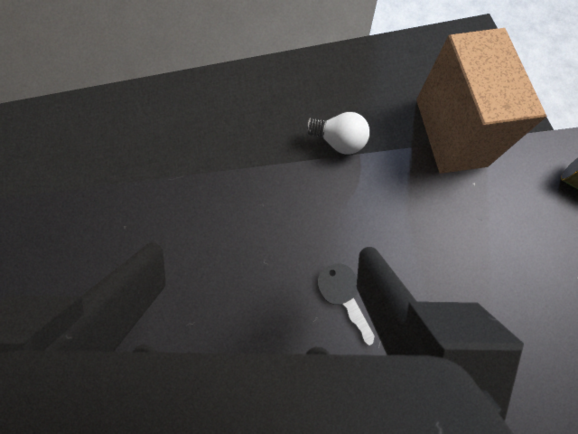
Query: What's the along-axis gap between the gripper tips and the key?
Result: 0.039 metres.
Query: Before grasping the bulb, does the gripper need to go left? Reply YES or NO.
Result: NO.
Query: Calculate the end-effector-frame translation, excluding approach, that aligns the gripper with the box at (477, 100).
Result: Right by 0.112 metres / up by 0.075 metres.
Query: Please find the distance between point (562, 238) and the gripper's fingertips.
Result: 0.192 metres.
Query: Forward distance along the gripper's pointing direction, fingertips to the bulb?
Result: 0.076 metres.
